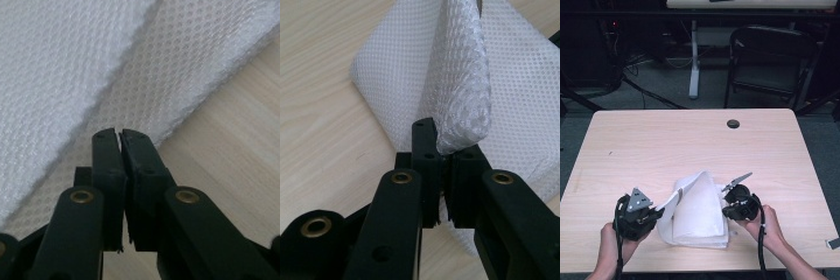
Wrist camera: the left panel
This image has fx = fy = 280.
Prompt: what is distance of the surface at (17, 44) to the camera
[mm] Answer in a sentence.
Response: The depth of the surface at (17, 44) is 114 mm.

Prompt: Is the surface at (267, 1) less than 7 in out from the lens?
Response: yes

